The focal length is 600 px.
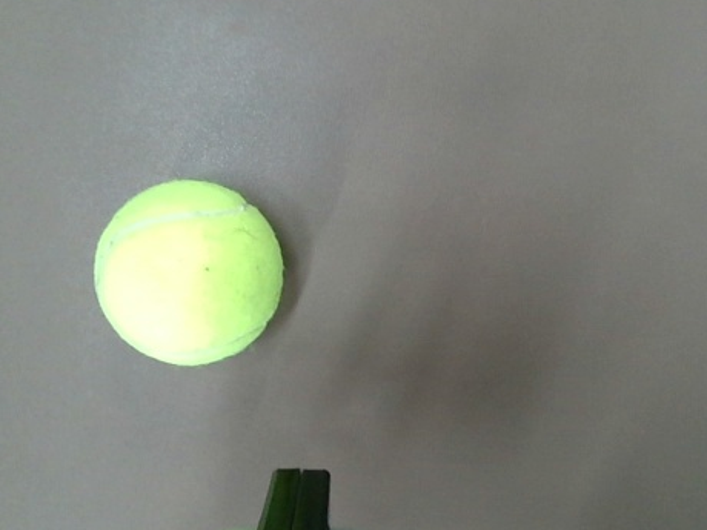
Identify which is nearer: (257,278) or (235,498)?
(257,278)

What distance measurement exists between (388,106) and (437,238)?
2.29 inches

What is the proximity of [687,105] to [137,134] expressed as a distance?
230mm

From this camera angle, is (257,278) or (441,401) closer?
(257,278)

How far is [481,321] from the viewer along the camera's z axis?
0.256 m

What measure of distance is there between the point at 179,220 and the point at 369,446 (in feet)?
0.425

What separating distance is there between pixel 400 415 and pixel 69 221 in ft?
0.525

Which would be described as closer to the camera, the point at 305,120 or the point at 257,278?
the point at 257,278

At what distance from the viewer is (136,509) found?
0.251 m

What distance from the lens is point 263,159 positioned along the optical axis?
244 mm

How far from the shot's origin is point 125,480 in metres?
0.250

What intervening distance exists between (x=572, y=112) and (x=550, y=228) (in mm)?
49

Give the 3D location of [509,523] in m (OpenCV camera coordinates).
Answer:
(0.070, 0.115, 0.264)

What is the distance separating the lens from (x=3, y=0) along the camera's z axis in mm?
231

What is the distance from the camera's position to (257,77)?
241 millimetres

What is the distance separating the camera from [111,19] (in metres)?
0.235

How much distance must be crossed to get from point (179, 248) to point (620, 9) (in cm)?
20.3

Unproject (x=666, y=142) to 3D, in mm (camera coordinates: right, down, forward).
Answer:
(133, -52, 256)

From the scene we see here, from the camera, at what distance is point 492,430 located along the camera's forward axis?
0.260m

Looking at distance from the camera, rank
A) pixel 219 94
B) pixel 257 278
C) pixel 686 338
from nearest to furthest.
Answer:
pixel 257 278, pixel 219 94, pixel 686 338

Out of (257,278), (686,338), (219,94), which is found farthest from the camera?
(686,338)

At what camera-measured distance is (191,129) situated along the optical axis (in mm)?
241

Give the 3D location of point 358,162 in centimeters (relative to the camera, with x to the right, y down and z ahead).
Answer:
(0.2, -4.2, 24.7)
